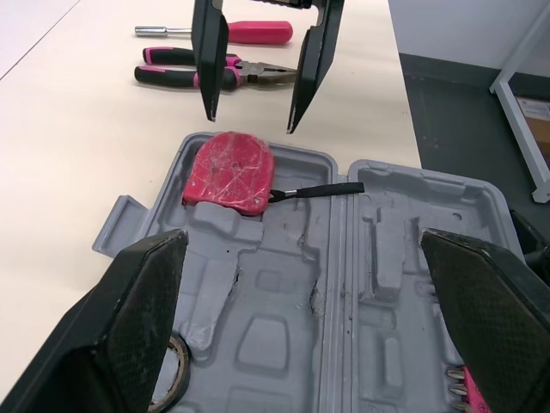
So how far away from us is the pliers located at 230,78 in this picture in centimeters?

approx. 32.0 cm

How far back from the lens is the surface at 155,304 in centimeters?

approx. 7.3 cm

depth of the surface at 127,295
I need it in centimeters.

approx. 6.2 cm

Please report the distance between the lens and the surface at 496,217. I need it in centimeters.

approx. 24.5 cm

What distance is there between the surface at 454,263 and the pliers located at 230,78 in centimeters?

approx. 28.6 cm

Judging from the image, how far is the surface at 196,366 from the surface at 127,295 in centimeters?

approx. 13.6 cm

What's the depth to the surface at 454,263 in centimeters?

approx. 8.5 cm

